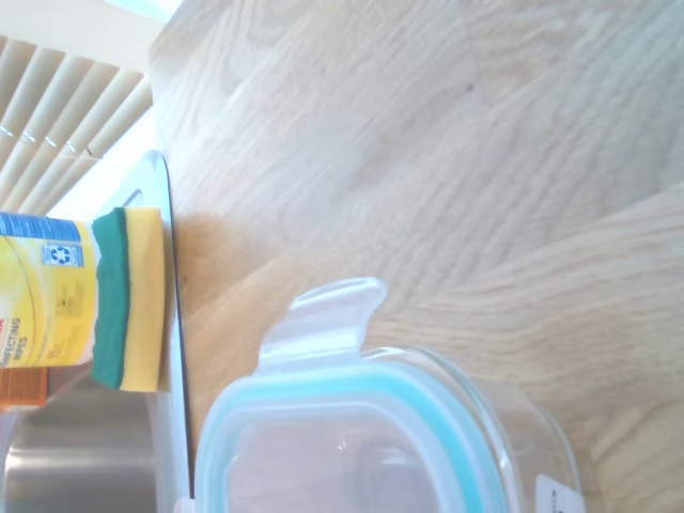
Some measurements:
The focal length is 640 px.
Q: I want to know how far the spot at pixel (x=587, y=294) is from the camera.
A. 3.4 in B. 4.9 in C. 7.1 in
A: C.
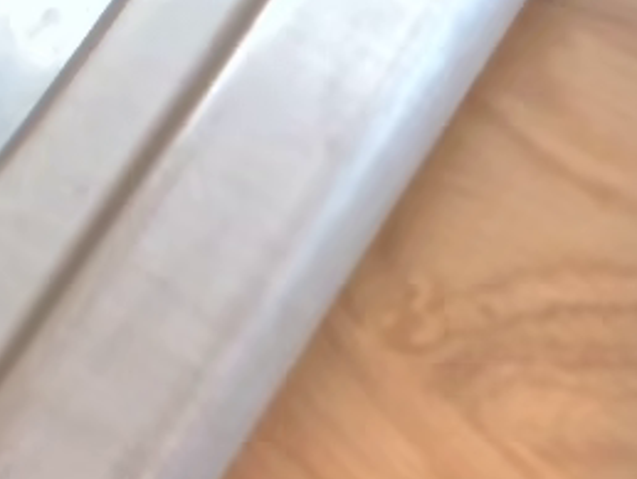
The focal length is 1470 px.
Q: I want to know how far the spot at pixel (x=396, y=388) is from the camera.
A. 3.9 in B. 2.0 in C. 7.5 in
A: C.
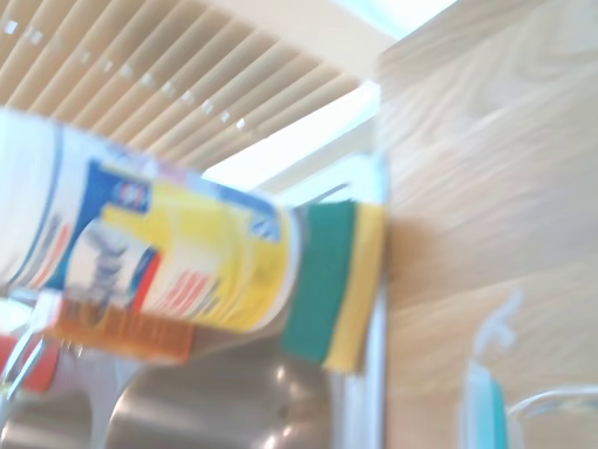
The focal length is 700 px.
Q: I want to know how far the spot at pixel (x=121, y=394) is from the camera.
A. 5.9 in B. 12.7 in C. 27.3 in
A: C.
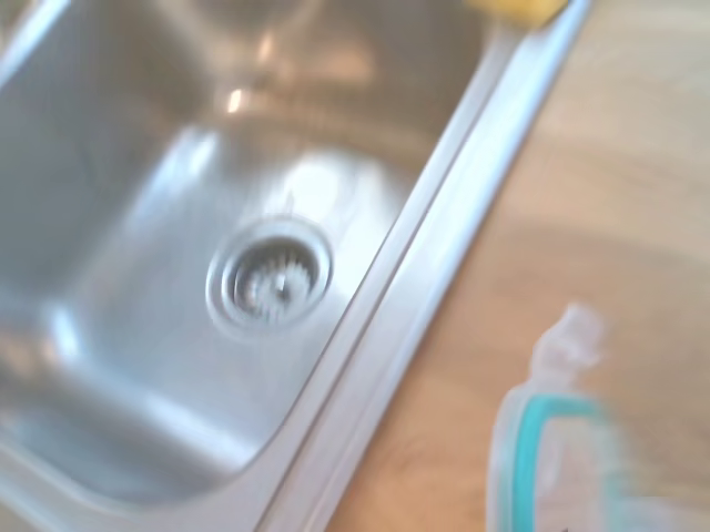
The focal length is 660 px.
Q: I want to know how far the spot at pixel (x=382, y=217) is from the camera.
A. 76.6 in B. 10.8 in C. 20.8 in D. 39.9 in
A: C.
